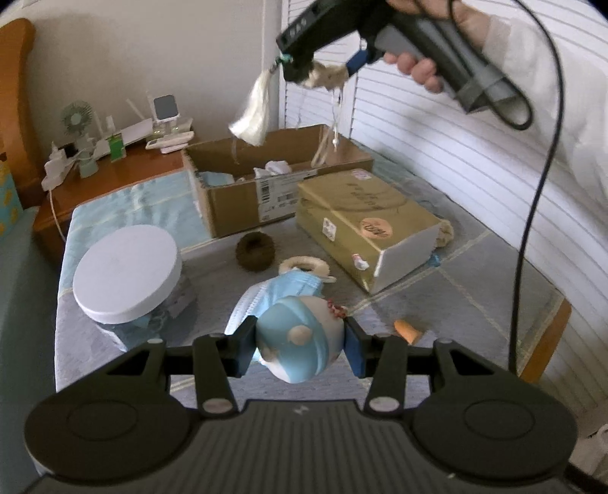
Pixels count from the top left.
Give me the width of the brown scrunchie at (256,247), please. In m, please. Around 0.040 m.
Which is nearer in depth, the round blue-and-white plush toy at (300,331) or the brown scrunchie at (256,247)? The round blue-and-white plush toy.
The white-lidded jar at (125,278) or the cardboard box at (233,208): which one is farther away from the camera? The cardboard box.
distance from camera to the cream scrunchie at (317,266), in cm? Around 27.6 cm.
